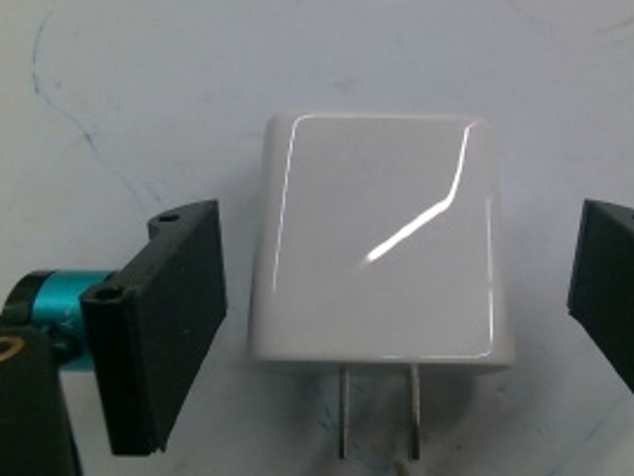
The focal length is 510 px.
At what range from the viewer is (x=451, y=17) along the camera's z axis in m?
0.138

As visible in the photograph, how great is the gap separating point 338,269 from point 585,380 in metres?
0.060

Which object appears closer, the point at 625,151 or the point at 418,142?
the point at 418,142

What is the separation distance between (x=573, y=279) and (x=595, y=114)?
5.1 cm

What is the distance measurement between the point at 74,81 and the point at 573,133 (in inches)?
5.05

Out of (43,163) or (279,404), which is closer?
(279,404)

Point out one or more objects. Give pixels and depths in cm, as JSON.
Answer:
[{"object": "white plug adapter", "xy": [380, 239], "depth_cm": 9.4}]

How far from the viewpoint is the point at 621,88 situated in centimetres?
12.9

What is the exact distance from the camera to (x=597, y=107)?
0.127m

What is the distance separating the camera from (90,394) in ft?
0.304

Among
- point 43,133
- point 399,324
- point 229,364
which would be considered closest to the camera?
point 399,324

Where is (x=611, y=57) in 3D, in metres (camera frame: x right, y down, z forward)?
(0.080, -0.049, 0.132)

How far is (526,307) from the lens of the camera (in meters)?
0.111

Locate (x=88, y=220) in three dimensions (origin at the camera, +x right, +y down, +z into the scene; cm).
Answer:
(-5.2, -0.4, 12.1)

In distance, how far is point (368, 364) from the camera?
0.291ft

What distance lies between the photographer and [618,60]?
132 millimetres

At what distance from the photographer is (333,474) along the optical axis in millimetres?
102

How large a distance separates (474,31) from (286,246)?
0.086 meters
